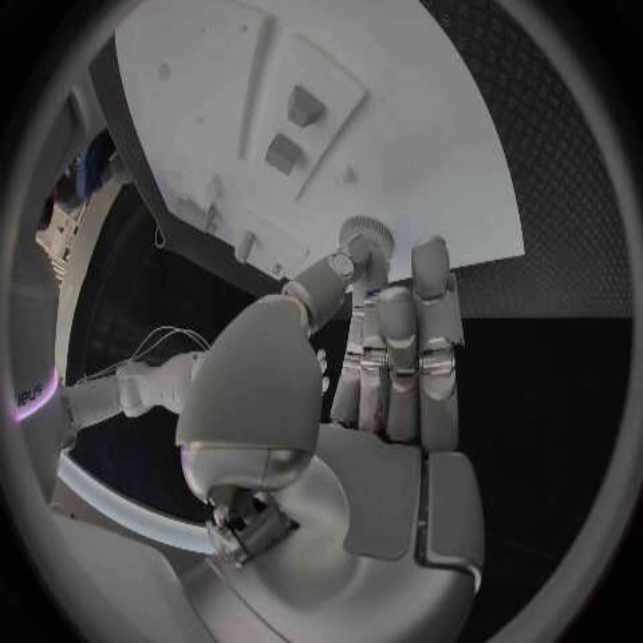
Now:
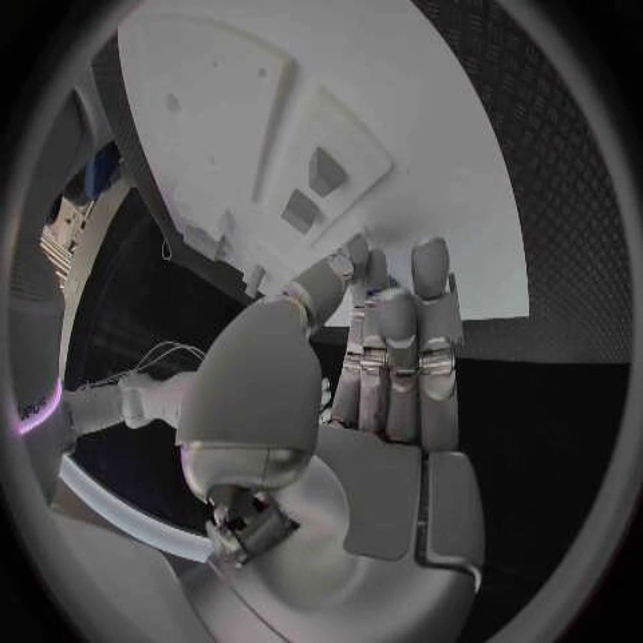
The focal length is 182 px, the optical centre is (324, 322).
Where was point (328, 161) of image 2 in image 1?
[306, 96]
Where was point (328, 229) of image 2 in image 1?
[313, 174]
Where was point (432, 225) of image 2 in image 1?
[414, 155]
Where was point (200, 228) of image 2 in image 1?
[189, 199]
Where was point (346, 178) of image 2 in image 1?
[324, 110]
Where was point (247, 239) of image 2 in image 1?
[236, 203]
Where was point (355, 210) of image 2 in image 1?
[337, 150]
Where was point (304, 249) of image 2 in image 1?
[292, 204]
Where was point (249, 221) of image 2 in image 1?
[237, 182]
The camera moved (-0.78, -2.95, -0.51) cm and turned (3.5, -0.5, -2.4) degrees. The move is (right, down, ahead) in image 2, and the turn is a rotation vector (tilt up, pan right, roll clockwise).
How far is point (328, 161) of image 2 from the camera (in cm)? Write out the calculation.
Match in image 1: (306, 96)
Lens distortion: too large to triangulate
Depth ~ 8.5 cm
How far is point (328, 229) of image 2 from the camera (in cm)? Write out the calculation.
Match in image 1: (313, 174)
Lens distortion: too large to triangulate
Depth ~ 15.0 cm
